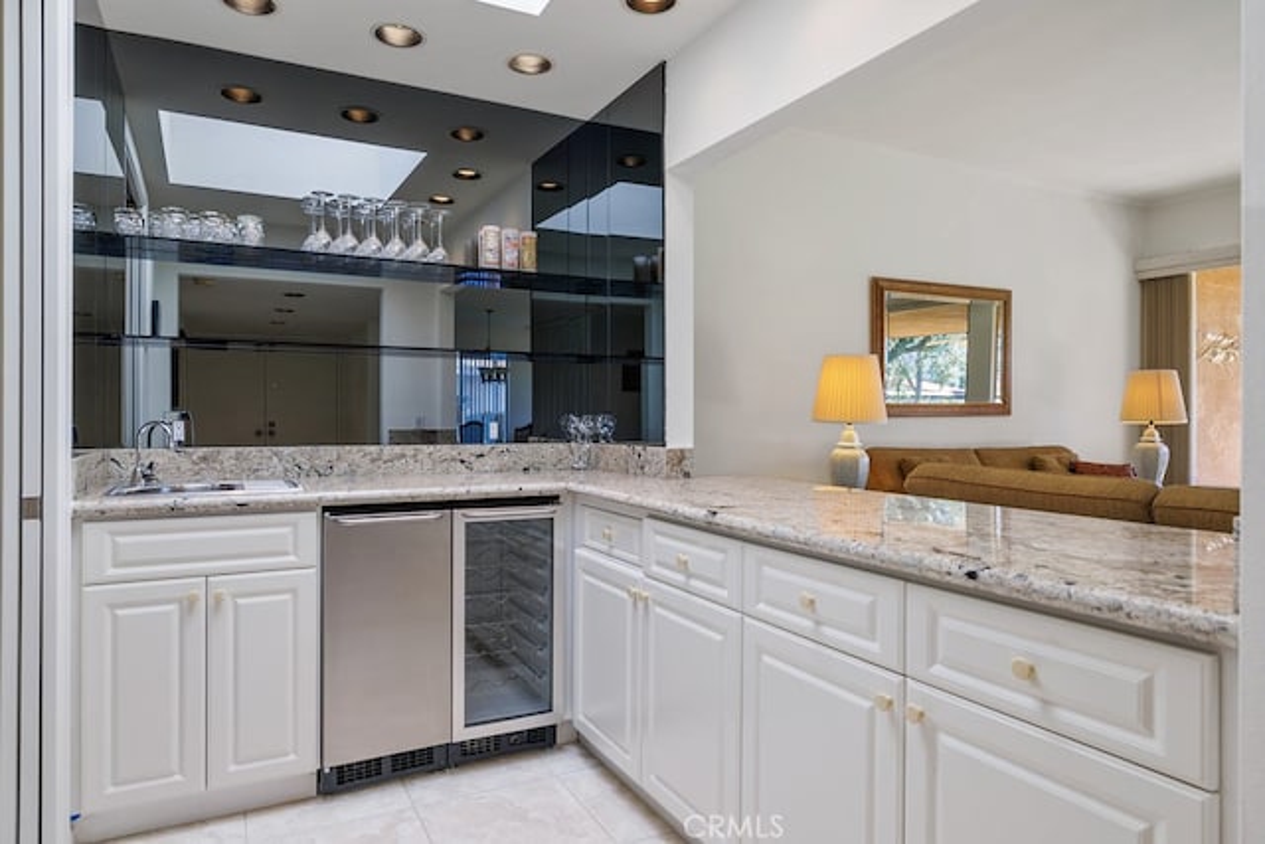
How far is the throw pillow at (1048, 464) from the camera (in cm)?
467.0
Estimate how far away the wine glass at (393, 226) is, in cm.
309.2
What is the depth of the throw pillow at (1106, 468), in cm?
466.8
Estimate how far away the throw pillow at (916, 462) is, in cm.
420.3
